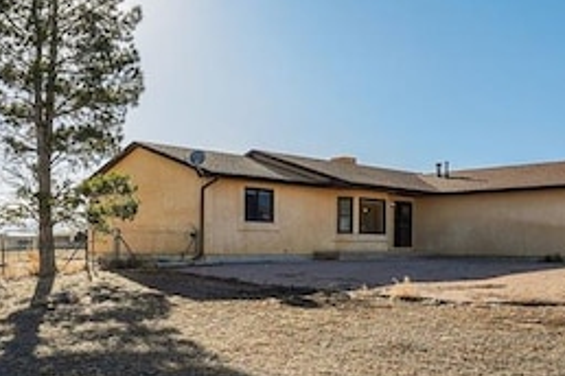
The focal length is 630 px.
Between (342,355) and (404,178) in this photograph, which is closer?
(342,355)

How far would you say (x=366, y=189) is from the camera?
22440mm

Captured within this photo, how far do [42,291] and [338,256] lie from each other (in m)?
11.6

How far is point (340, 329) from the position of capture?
8203 millimetres

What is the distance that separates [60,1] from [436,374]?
521 inches

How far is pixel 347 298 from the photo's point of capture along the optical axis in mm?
11446

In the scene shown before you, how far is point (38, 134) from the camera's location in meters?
15.0

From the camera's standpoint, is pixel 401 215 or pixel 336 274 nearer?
pixel 336 274

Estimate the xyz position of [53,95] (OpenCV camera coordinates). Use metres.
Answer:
(-5.47, -2.16, 14.80)

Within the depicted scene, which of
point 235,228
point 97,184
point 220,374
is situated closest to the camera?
point 220,374

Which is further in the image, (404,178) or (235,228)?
(404,178)

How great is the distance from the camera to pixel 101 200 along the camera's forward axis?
50.7 feet

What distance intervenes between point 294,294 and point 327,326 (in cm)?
366

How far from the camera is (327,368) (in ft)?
19.4

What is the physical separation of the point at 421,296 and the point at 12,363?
7.45 meters

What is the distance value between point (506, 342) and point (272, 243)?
510 inches

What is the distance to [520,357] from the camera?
644 centimetres

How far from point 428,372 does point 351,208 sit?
16.8 m

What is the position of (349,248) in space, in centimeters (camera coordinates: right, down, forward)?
(226, 219, 2216)

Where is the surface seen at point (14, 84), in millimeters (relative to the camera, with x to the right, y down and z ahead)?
(-6393, -2423, 14729)

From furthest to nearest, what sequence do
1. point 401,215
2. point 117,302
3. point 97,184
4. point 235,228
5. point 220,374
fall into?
point 401,215, point 235,228, point 97,184, point 117,302, point 220,374

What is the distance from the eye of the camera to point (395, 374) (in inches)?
223

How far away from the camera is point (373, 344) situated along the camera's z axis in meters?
7.14
